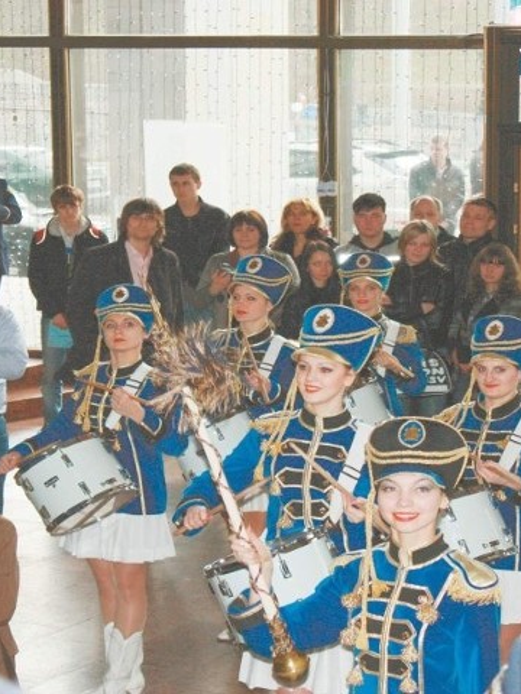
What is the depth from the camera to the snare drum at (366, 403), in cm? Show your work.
Edges: (359, 386), (378, 424)
Real size across the view ≈ 19.3 cm
Size in pixels = √((378 − 359)² + (424 − 386)²) = 42 px
Focal length ≈ 1670 px
Depth = focal length × real size / size in pixels = 1670 × 19.3 / 42 = 767.4 cm
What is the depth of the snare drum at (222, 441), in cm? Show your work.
Edges: (181, 469), (248, 415)
Real size across the view ≈ 36.1 cm
Size in pixels = √((248 − 181)² + (469 − 415)²) = 86 px
Depth = focal length × real size / size in pixels = 1670 × 36.1 / 86 = 701.0 cm
